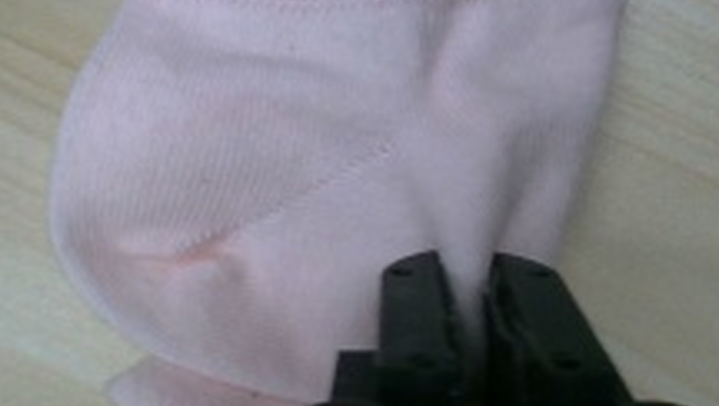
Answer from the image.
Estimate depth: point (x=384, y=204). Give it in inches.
3.8 in.
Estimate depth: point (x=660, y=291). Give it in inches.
4.7 in.
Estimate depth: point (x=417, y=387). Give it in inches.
2.9 in.
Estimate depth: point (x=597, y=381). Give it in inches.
2.8 in.
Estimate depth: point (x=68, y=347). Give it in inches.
5.0 in.
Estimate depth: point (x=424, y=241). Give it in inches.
3.8 in.
